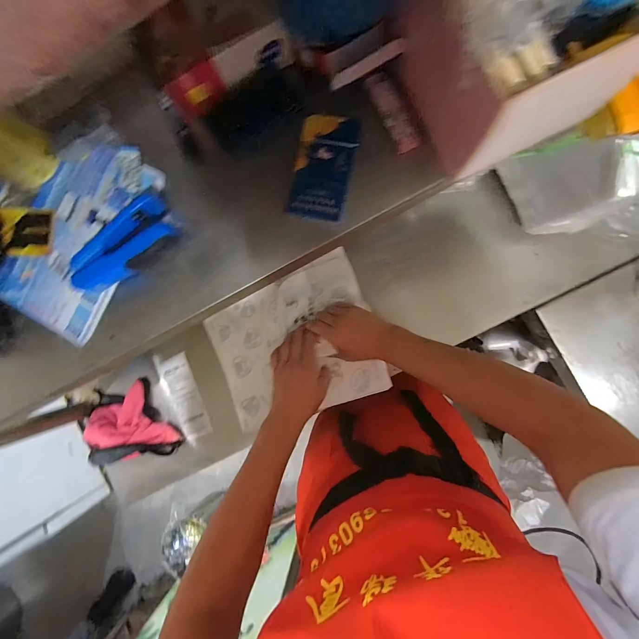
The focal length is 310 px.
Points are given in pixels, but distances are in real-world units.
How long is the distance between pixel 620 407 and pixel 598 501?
17.60 inches

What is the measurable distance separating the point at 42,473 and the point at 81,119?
1263mm

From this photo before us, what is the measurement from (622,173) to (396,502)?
0.456m

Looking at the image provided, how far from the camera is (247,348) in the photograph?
577 mm

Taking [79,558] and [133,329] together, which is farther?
[79,558]

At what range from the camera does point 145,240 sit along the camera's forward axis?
12.73 inches

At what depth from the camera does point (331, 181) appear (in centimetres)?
29.7

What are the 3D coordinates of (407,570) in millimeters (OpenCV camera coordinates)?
(74, 209, 256)

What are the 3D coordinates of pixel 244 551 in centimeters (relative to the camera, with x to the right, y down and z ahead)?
(-8.5, 26.2, 34.7)

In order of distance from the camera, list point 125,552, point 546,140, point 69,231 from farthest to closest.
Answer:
point 125,552, point 546,140, point 69,231

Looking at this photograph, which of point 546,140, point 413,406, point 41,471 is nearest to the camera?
point 546,140

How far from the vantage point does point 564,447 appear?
276 mm

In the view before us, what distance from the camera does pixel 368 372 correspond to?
0.542 metres

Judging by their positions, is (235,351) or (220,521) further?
(235,351)

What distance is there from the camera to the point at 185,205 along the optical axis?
32.9cm

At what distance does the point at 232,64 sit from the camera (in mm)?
286

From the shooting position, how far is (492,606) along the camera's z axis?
0.653 ft

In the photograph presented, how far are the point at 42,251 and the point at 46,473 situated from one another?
1.147m

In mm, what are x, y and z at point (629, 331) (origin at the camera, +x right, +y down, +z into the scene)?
(546, 22, 540)

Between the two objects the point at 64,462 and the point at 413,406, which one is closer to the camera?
the point at 413,406

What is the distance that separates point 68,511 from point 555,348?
1.669 metres

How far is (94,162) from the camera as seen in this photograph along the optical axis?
1.106ft

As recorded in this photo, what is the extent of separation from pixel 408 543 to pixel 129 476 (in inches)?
23.14
